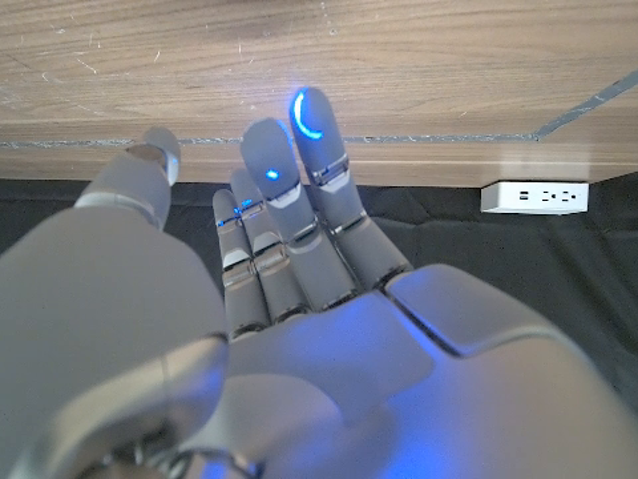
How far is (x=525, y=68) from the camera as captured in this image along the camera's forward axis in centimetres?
23.9

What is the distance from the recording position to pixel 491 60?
22.9 cm

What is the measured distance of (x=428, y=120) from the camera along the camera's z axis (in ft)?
1.07

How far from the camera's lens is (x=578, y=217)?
60.4cm

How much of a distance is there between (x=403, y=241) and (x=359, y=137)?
11.90 inches

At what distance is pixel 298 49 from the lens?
0.708 ft

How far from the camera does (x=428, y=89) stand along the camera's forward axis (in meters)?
0.27

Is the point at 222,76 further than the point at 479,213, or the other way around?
the point at 479,213

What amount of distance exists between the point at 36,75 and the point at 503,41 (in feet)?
1.23

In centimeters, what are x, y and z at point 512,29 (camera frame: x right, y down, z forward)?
(11.7, -11.8, 20.0)

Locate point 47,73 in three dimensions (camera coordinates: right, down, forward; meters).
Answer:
(-0.242, -0.135, 0.241)

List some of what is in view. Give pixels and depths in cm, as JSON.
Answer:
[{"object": "white socket block", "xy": [537, 197], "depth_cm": 55.7}]

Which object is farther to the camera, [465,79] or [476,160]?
[476,160]

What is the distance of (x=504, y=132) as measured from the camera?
1.172 ft

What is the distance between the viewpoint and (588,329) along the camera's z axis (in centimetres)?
59.5

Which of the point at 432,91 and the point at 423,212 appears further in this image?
the point at 423,212

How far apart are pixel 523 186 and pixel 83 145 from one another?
72.2 centimetres

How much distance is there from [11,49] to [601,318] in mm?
878
